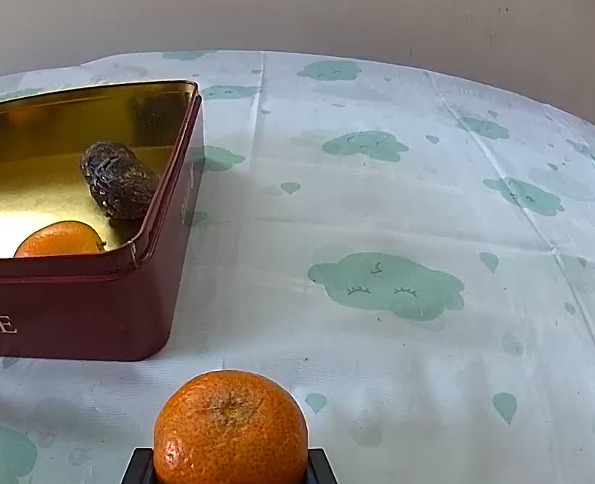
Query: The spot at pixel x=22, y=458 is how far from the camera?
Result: 0.118 m
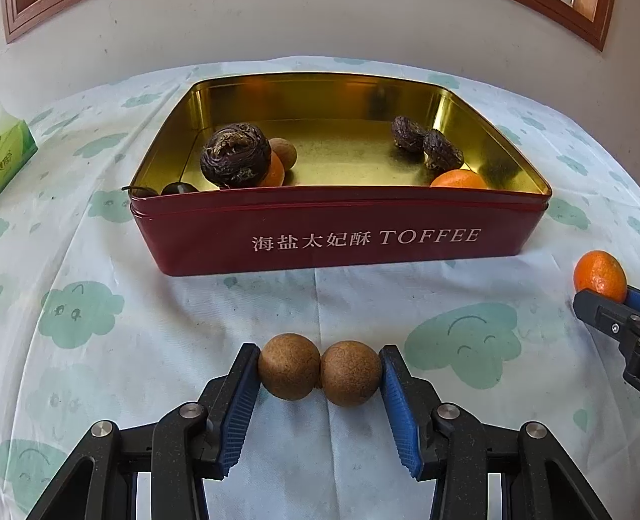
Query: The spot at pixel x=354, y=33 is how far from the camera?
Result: 0.499 m
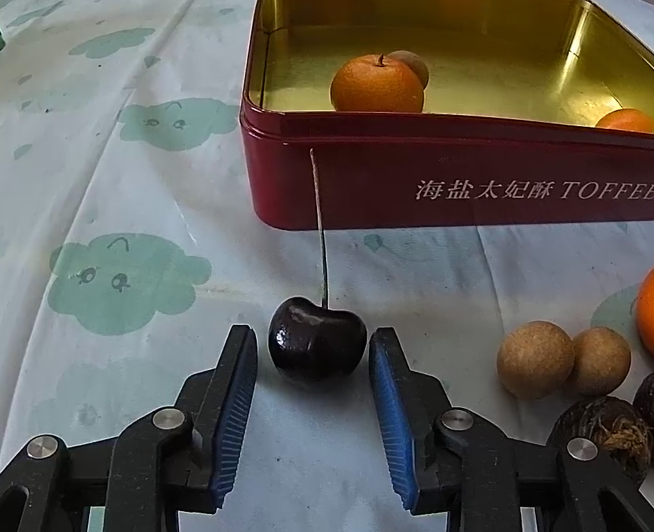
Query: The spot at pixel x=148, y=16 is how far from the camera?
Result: 0.280 m
